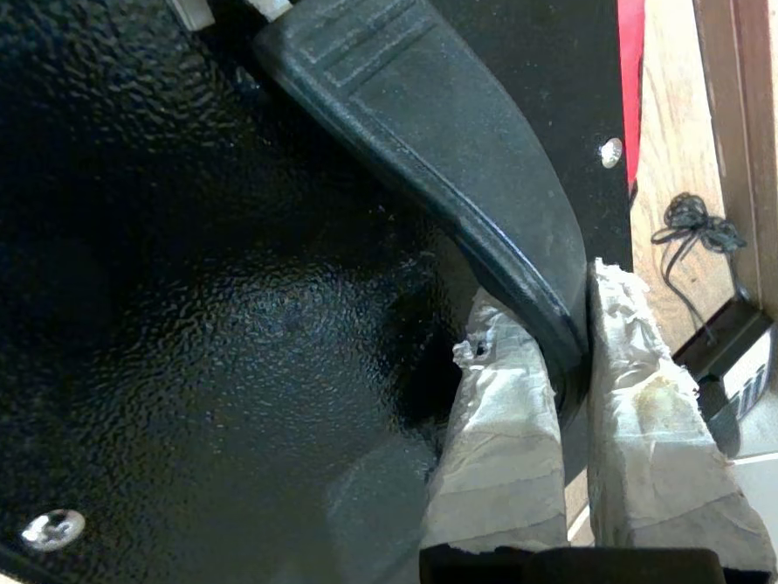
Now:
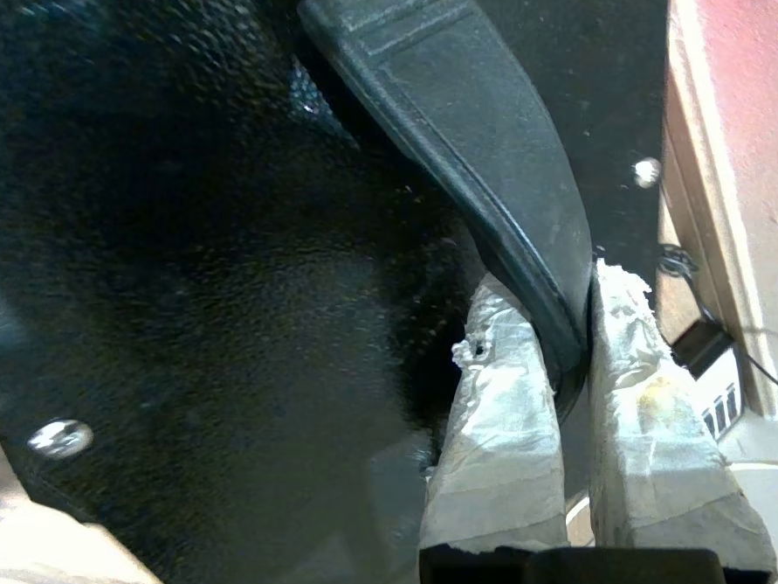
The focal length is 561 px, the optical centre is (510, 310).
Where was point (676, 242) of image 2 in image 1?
[722, 215]
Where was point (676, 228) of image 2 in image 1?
[724, 199]
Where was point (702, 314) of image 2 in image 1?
[737, 293]
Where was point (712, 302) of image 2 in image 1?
[752, 281]
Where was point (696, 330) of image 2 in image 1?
[729, 310]
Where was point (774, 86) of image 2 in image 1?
out of view
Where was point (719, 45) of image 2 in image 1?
out of view
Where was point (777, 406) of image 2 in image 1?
out of view
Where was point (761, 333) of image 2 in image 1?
out of view
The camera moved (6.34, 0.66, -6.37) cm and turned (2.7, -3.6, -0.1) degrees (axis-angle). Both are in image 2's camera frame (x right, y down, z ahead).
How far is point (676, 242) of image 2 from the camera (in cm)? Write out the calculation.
Match in image 1: (722, 215)
Lens distortion: small
With the camera's turn undone = (722, 215) rotated by (-2.7, 3.6, 0.1) degrees = (762, 240)
Disparity in x = 762 - 676 = 86 px
Pixels from centre = 762 - 510 = 252 px
Depth = (focal length * move right - pixels from centre * move ahead) / disparity = (561 * 6.34 - 252 * (-6.37)) / 86 = (3556.74 - (-1605.24)) / 86 = 5161.98 / 86 = 60.0 cm
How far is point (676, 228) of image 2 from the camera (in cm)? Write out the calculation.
Match in image 1: (724, 199)
Lens distortion: small
With the camera's turn undone = (724, 199) rotated by (-2.7, 3.6, 0.1) degrees = (764, 224)
Disparity in x = 764 - 676 = 88 px
Pixels from centre = 764 - 510 = 254 px
Depth = (focal length * move right - pixels from centre * move ahead) / disparity = (561 * 6.34 - 254 * (-6.37)) / 88 = (3556.74 - (-1617.98)) / 88 = 5174.72 / 88 = 58.8 cm
